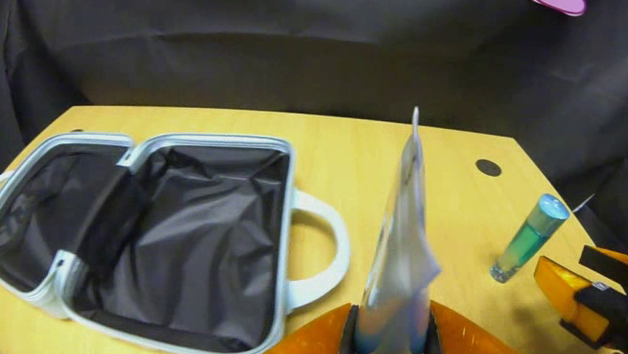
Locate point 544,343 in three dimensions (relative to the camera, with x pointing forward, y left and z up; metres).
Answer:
(0.220, -0.242, -0.222)

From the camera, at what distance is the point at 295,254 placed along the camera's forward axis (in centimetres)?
34.4

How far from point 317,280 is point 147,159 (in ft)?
0.936

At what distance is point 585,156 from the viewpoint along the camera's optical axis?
0.552 meters

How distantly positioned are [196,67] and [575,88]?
2.643 ft

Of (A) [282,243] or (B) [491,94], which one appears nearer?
(A) [282,243]

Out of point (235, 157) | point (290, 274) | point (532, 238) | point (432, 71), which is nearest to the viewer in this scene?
point (532, 238)

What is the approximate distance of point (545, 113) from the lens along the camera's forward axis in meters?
0.517

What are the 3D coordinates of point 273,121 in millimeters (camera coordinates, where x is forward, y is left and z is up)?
(578, 82, 118)

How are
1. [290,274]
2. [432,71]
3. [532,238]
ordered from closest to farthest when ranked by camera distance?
[532,238] → [290,274] → [432,71]

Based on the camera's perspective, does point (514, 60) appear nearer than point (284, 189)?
No

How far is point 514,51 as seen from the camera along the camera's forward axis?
0.443 metres

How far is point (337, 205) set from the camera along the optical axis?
1.348 feet

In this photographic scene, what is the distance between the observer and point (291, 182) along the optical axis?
0.338 m

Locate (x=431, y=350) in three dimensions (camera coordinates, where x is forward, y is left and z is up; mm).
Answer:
(86, -37, -71)

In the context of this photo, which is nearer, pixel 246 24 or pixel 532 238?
pixel 532 238

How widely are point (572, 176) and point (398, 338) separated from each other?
2.717ft

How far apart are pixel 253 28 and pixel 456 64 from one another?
0.383m

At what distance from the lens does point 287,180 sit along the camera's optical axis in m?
0.342

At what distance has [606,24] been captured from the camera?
333 mm

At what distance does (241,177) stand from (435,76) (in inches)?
15.73

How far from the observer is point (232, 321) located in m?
0.254

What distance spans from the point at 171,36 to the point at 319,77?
1.046 ft
